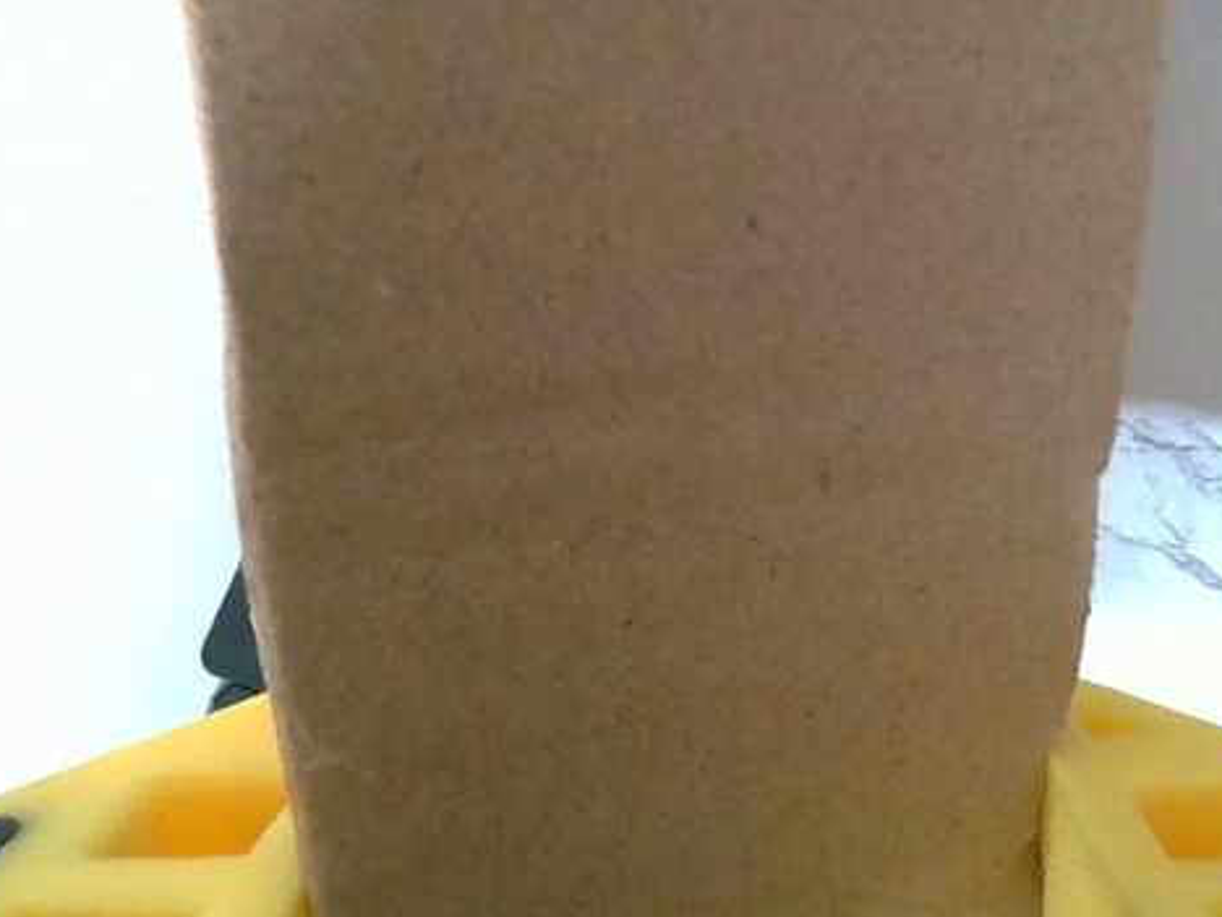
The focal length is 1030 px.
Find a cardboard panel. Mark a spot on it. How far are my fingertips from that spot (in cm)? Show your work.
Where the fingertips would meet: at (721, 716), depth: about 9.3 cm
Cardboard panel: at (664, 207), depth: about 5.5 cm
Ahead = object depth - fingertip depth = 5.5 - 9.3 = -3.8 cm
Right of the fingertips: about -0.3 cm
Down from the fingertips: about -4.2 cm
Total distance = sqrt(ahead^2 + right^2 + down^2) = sqrt((-3.8)^2 + (-0.3)^2 + (-4.2)^2) = 5.7 cm
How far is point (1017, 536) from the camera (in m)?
0.063
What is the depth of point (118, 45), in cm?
65.7
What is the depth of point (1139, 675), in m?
0.196
